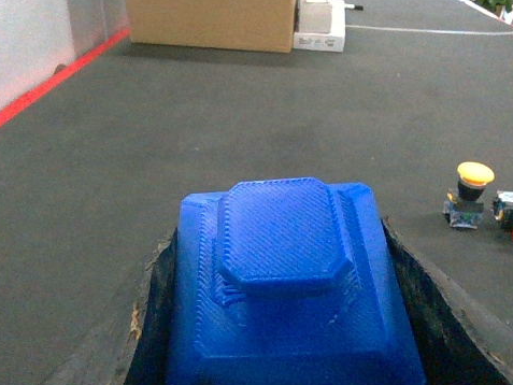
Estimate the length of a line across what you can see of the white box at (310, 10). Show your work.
Physical size: about 8.6 cm
Opposite edges: (299, 10), (331, 10)
Apparent size = 331 - 299 = 32 px
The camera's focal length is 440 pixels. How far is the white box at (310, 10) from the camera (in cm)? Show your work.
Depth = focal length * physical size / apparent size = 440 * 8.6 / 32 = 118.2 cm
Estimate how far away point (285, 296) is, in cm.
7.2
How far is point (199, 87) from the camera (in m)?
0.96
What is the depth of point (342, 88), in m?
0.96
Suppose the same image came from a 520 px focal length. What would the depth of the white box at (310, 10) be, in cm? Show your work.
Depth = focal length * physical size / apparent size = 520 * 8.6 / 32 = 139.8 cm
